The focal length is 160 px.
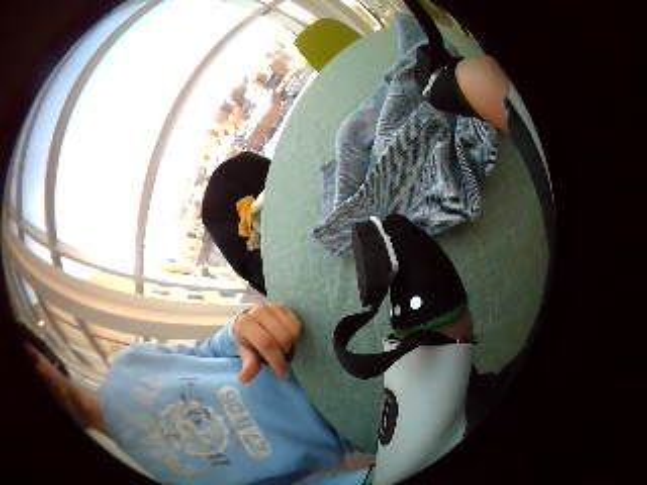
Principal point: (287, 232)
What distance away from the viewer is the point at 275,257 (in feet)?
1.006

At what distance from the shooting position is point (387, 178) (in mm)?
125

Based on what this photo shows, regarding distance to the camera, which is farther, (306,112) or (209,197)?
(209,197)

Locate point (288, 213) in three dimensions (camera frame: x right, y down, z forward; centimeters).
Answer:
(0.2, -3.7, 30.5)

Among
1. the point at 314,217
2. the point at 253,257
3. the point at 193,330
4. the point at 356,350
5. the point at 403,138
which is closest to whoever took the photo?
the point at 403,138

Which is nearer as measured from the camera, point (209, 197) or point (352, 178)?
point (352, 178)

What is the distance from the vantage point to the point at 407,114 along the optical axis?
10.9 cm

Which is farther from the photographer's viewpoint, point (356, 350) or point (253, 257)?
point (253, 257)

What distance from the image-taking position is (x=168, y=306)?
3.673 feet

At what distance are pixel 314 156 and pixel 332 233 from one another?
17.3cm

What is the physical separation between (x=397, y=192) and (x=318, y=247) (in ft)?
0.428

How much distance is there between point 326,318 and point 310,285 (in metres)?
0.053

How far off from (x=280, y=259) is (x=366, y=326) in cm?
19.0

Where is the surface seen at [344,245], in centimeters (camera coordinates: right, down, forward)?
(6.7, 1.6, 17.5)

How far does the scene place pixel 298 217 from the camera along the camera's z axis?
27.7cm

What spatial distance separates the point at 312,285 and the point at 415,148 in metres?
0.207

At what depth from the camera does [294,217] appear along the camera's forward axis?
0.287 metres

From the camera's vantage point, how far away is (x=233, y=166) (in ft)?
2.151

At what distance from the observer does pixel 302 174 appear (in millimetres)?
293

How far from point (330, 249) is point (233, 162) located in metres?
0.642

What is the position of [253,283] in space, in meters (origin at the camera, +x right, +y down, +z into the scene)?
(-0.130, 0.205, 0.590)

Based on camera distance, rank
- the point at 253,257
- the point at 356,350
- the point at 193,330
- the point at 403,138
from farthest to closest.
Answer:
the point at 193,330 → the point at 253,257 → the point at 356,350 → the point at 403,138

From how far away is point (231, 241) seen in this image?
627 millimetres
